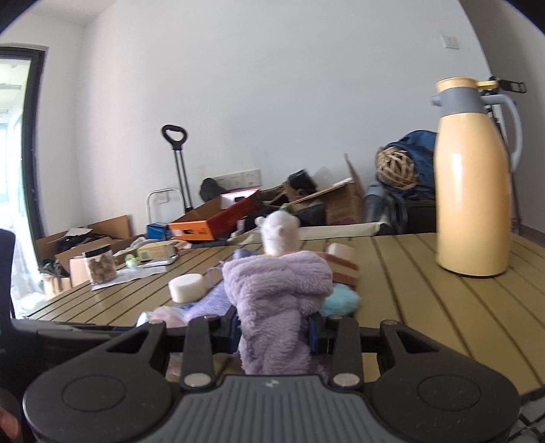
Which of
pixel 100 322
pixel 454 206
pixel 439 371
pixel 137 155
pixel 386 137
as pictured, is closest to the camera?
pixel 439 371

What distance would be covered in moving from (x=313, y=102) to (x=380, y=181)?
512 millimetres

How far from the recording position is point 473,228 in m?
0.287

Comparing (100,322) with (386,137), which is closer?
(100,322)

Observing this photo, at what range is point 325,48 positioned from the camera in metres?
0.994

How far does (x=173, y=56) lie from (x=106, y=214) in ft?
4.019

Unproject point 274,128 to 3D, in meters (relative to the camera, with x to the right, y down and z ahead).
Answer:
(0.001, -0.587, 1.178)

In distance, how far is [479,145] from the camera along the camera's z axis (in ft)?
0.823

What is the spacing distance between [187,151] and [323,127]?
76.7 cm

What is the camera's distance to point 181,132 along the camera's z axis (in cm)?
111.8

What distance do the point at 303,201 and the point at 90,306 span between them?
27.66 inches

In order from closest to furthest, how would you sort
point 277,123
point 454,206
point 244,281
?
point 244,281, point 454,206, point 277,123

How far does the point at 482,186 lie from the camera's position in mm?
263

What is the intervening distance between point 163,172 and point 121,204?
454mm

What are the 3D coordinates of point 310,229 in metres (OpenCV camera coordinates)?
(0.103, -0.046, 0.713)

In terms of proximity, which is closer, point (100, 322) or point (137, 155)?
point (100, 322)

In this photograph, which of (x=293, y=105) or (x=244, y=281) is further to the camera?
(x=293, y=105)

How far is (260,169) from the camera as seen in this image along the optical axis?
4.105 ft

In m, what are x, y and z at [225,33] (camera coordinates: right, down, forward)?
(-0.281, -1.242, 1.073)

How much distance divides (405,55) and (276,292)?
4.692 ft

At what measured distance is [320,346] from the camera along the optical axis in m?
0.094

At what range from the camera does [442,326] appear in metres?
0.220

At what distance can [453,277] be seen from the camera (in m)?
0.320
